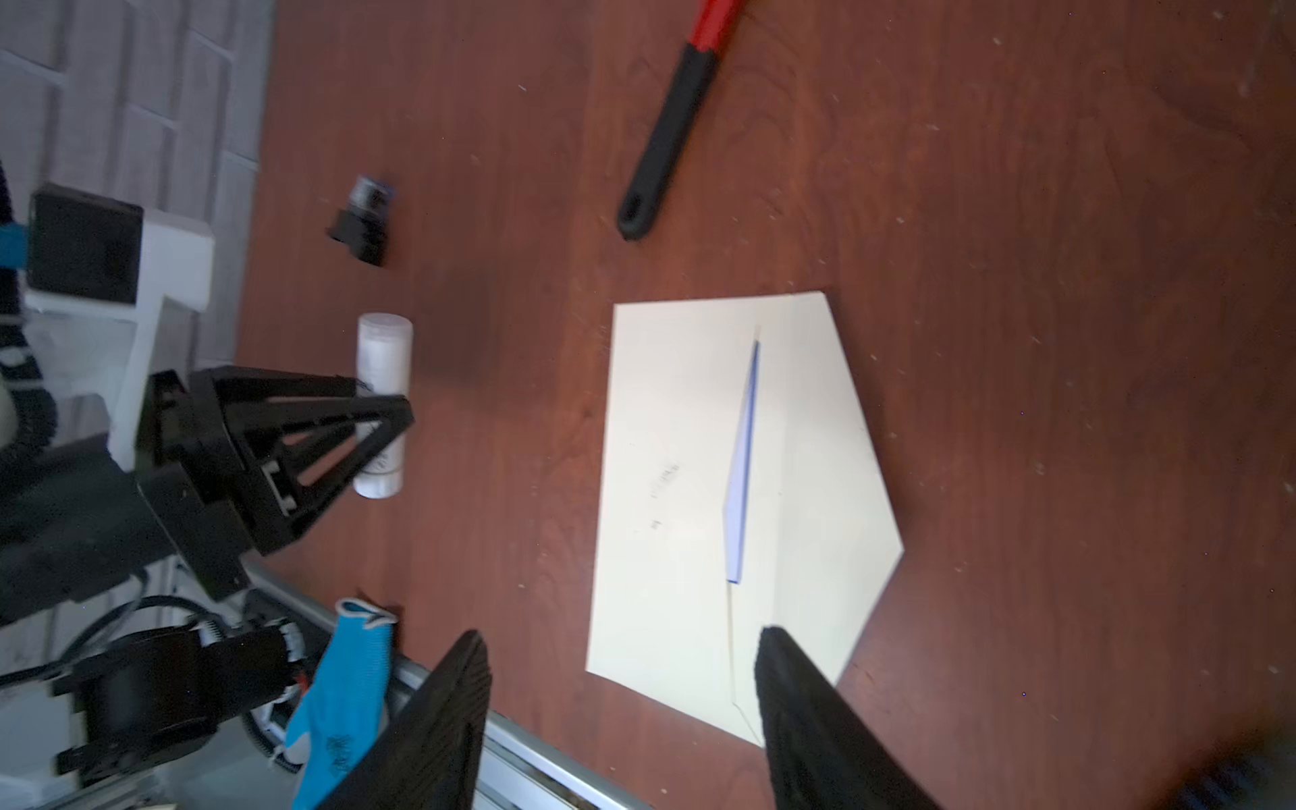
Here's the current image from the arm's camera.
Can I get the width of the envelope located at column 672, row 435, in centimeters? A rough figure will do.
Something like 16cm.
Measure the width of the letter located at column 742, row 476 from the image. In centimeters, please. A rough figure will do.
Roughly 16cm.
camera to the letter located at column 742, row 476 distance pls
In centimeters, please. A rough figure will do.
25cm, roughly.
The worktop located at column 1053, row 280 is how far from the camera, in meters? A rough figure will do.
0.19m or so.
